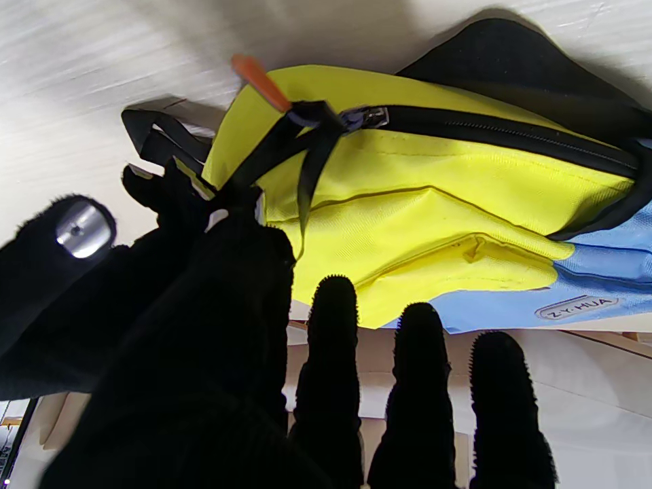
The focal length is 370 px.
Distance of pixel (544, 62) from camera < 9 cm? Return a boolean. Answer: False
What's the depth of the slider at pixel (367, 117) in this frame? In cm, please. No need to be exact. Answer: 15 cm.
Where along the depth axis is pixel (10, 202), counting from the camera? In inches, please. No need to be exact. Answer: 18 in.
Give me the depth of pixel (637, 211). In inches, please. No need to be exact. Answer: 7 in.
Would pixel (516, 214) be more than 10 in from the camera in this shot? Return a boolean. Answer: False
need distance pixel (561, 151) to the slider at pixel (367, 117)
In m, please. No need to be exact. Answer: 0.09 m.
